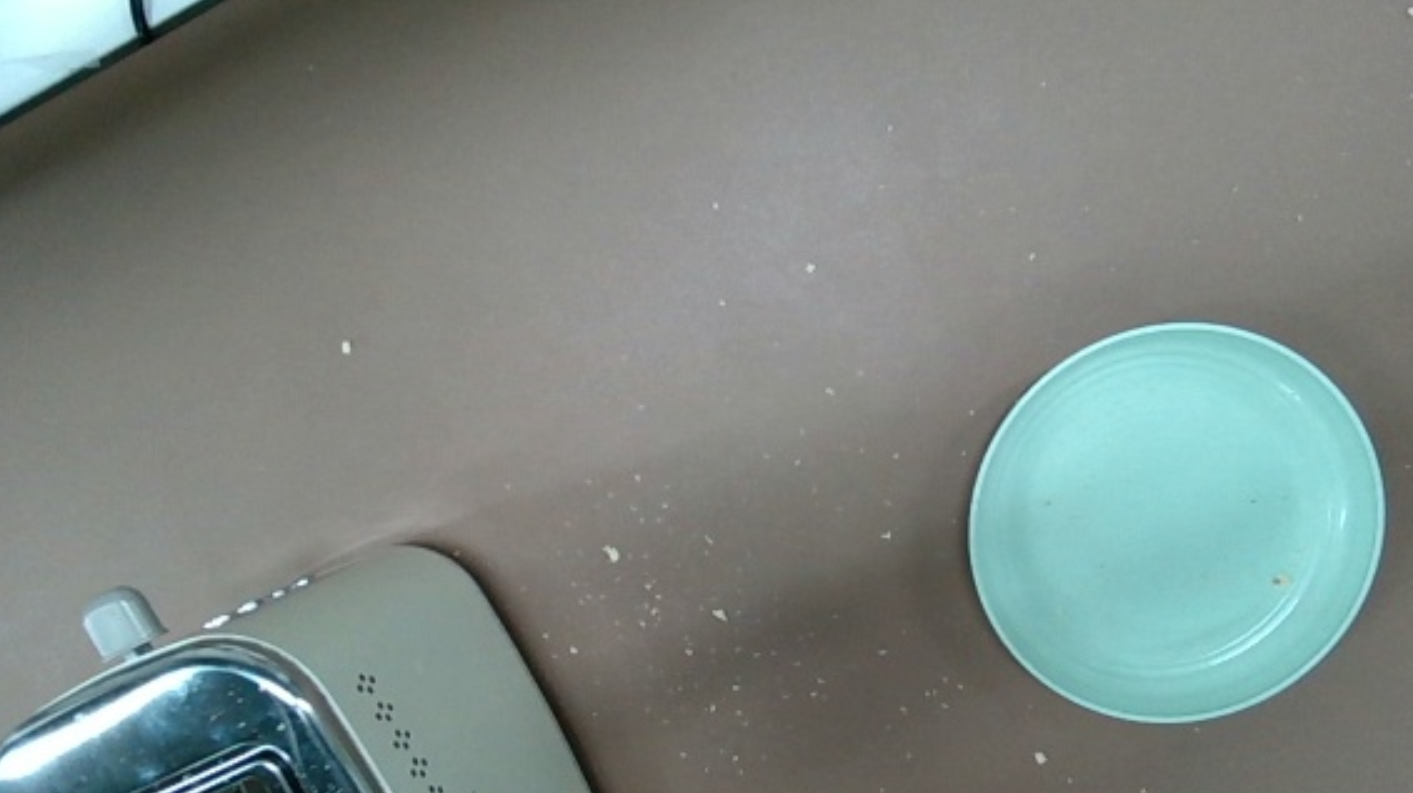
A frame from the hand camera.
Not the length, the width: how wide is the pale green plate, in cm? Number only. Answer: 19.9
I need to know which is nearer the camera, the toaster or the pale green plate. Answer: toaster
